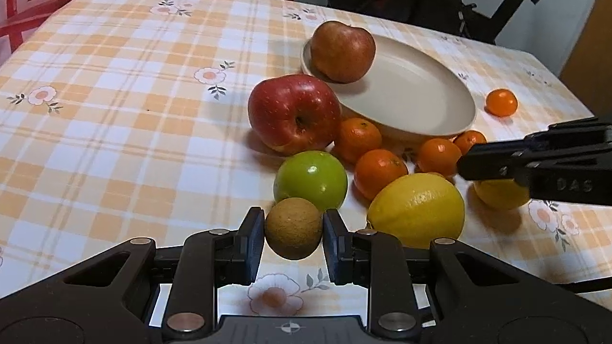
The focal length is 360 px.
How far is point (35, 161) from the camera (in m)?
0.219
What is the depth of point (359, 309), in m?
0.190
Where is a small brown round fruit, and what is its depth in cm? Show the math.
Position in the image: (294, 221)
Opposite edges: (293, 197), (293, 259)
Apparent size = 259 − 197 = 62 px
Physical size ≈ 2.6 cm
Distance = focal length × physical size / apparent size = 360 × 2.6 / 62 = 15.1 cm
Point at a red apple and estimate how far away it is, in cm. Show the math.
Position in the image: (294, 112)
Opposite edges: (250, 122), (339, 105)
Apparent size = √((339 − 250)² + (122 − 105)²) = 91 px
Physical size ≈ 6.6 cm
Distance = focal length × physical size / apparent size = 360 × 6.6 / 91 = 26.1 cm
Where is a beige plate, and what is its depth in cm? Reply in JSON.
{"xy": [409, 93], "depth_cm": 38.2}
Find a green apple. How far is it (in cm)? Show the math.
Position in the image: (313, 175)
Opposite edges: (278, 171), (347, 187)
Apparent size = √((347 − 278)² + (187 − 171)²) = 71 px
Physical size ≈ 4.3 cm
Distance = focal length × physical size / apparent size = 360 × 4.3 / 71 = 21.8 cm
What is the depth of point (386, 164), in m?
0.242
